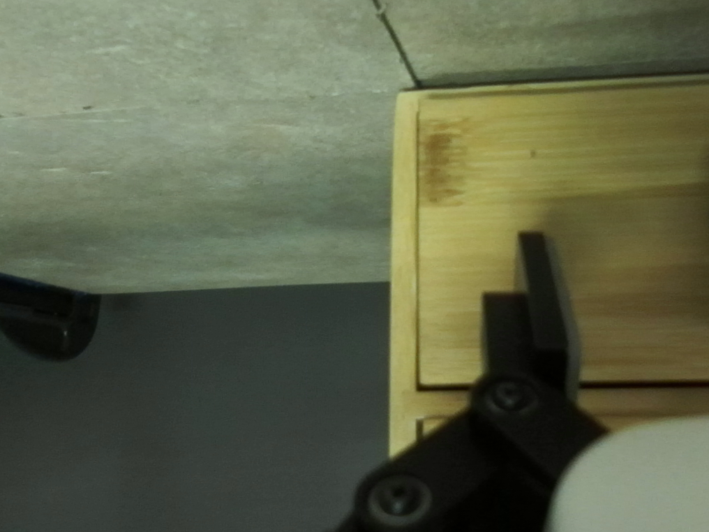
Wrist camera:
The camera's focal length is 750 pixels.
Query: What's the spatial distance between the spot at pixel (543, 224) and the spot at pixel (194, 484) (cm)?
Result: 47 centimetres
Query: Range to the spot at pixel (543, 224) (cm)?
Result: 18 centimetres
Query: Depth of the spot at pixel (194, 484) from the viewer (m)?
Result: 0.58 metres
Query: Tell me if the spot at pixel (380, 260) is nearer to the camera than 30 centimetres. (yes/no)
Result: No
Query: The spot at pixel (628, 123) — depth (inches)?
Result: 7 inches
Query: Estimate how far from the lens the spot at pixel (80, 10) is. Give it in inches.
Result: 7 inches
